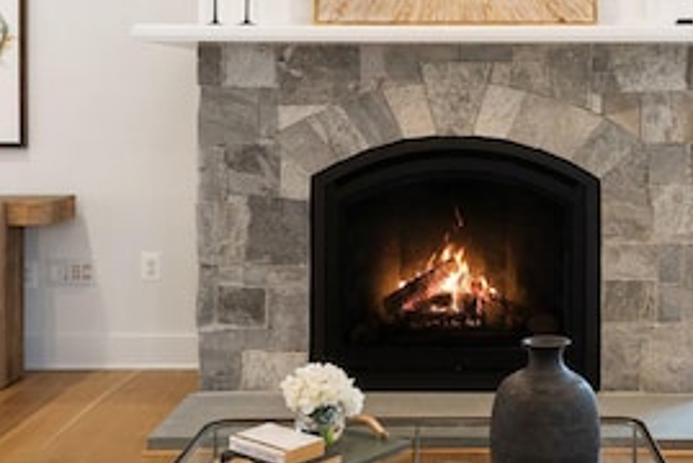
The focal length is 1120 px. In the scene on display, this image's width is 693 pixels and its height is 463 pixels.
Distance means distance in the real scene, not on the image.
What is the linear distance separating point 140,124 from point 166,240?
0.47 m

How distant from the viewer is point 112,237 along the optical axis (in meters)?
4.55

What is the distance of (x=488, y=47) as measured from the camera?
3.78 metres

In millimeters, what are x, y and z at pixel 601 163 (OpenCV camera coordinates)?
(878, -233, 3797)

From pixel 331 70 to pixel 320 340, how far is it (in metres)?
0.93

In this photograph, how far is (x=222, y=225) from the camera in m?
3.94

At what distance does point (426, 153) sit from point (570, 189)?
52 cm

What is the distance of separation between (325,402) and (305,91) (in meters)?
1.86

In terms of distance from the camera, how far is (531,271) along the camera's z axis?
157 inches

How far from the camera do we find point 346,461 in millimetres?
2172

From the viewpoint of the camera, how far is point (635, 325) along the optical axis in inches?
151

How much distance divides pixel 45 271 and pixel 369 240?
4.52 feet

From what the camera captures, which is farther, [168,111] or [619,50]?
[168,111]

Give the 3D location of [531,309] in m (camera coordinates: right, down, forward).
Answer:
(0.66, 0.28, 3.98)

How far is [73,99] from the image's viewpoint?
451cm

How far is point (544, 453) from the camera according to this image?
2.07 m

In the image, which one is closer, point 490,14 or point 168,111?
point 490,14

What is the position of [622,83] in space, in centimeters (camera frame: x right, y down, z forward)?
(95, -51, 376)

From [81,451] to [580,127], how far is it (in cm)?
190

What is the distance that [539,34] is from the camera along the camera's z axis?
351 centimetres

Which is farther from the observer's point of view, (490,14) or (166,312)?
(166,312)
